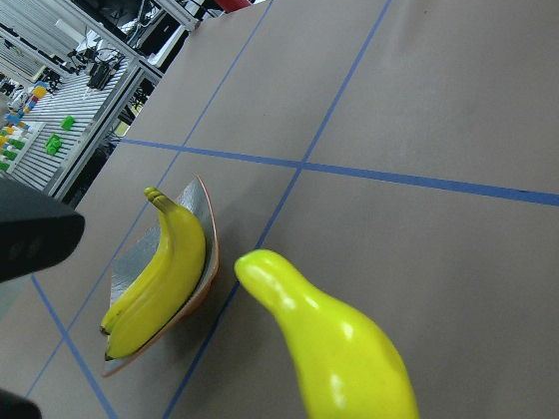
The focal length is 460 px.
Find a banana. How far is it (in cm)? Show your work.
Pixel: (174, 283)
Edges: (143, 344), (186, 208)
Size in the image = √((186 - 143)² + (344 - 208)²) = 143 px
Physical size ≈ 16.8 cm
Distance from the camera = focal length × physical size / size in the image = 460 × 16.8 / 143 = 54.0 cm
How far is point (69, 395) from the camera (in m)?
0.708
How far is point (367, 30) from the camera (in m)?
0.689
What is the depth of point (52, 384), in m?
0.765
